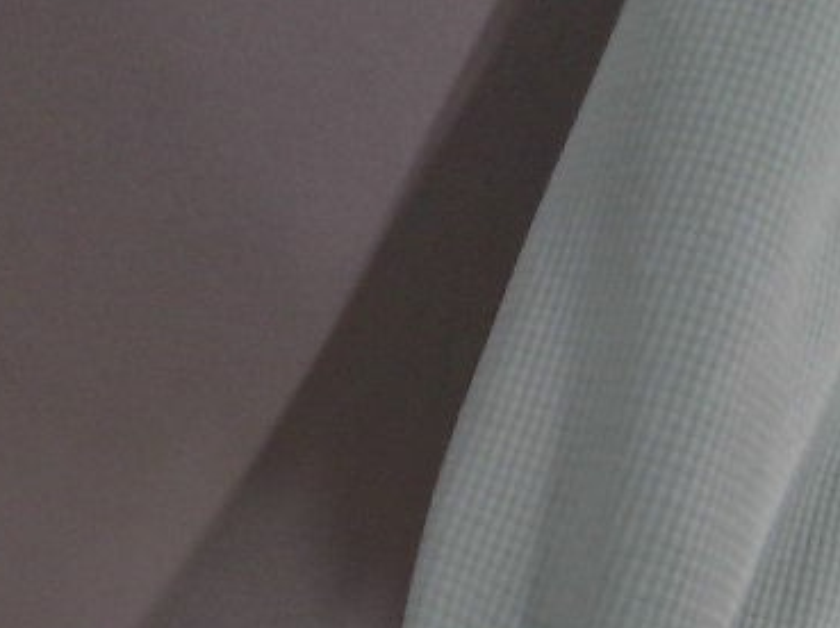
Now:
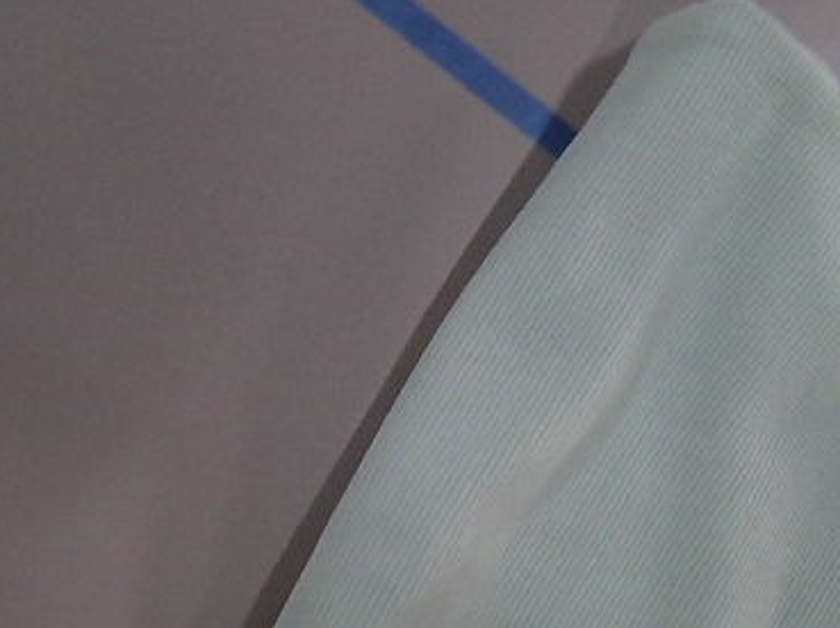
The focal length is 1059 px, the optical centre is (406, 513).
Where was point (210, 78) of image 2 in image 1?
out of view
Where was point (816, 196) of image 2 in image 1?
out of view
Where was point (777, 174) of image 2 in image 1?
out of view
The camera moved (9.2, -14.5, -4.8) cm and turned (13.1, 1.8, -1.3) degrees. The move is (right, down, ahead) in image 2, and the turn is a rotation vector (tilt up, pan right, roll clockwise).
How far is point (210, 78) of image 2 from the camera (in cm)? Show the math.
In image 1: out of view, so can't triangulate
Depth by eye ≈ 27.1 cm
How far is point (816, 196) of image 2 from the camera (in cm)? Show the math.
In image 1: out of view, so can't triangulate
Depth by eye ≈ 30.2 cm
